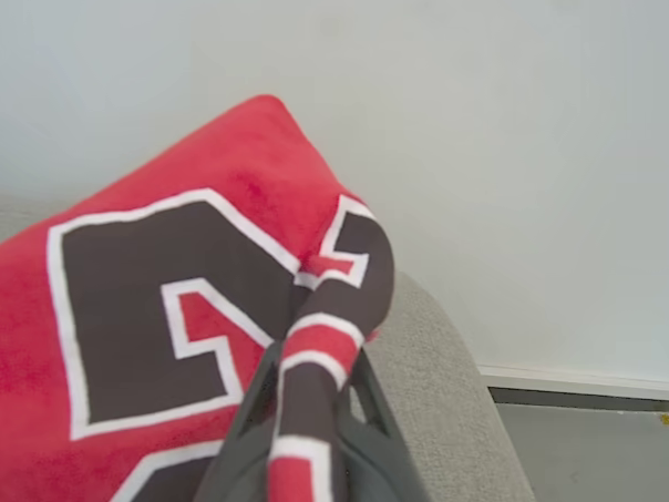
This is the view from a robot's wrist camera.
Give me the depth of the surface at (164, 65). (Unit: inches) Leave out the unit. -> 14.7
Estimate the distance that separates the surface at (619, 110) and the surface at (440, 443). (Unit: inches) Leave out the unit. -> 12.6
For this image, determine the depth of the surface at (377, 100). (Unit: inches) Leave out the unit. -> 16.0
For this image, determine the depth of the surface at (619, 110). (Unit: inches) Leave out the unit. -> 17.0
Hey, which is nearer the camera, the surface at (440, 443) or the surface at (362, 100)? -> surface at (440, 443)
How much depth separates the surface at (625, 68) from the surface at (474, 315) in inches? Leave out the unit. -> 5.5
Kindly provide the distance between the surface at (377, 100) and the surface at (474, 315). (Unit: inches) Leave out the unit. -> 9.9
